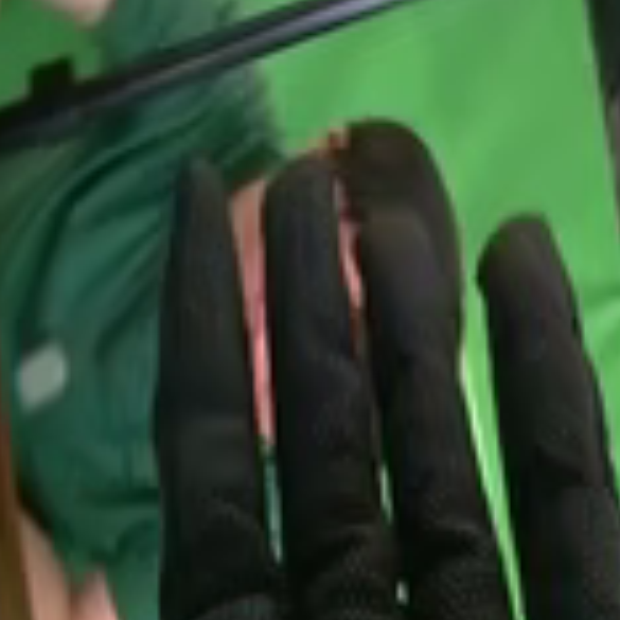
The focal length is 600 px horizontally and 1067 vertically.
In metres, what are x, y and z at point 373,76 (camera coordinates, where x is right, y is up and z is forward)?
(0.150, 0.298, 1.390)

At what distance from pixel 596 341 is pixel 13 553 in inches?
49.40

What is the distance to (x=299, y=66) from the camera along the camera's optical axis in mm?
1388

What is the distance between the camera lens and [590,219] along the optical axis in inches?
53.74

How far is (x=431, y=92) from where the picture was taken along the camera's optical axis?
4.563 feet

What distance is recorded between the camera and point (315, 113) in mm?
1383

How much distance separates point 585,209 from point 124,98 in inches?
46.06

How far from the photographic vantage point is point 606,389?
1328 mm

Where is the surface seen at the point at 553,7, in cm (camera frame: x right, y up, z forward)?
(58.6, 41.1, 139.5)

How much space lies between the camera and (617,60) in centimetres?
265.4

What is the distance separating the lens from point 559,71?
4.554ft

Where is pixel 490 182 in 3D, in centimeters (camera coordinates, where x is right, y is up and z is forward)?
(42.4, 16.9, 137.5)

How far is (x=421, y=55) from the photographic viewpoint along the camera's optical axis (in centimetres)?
139.5

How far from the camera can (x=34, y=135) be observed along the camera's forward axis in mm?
517
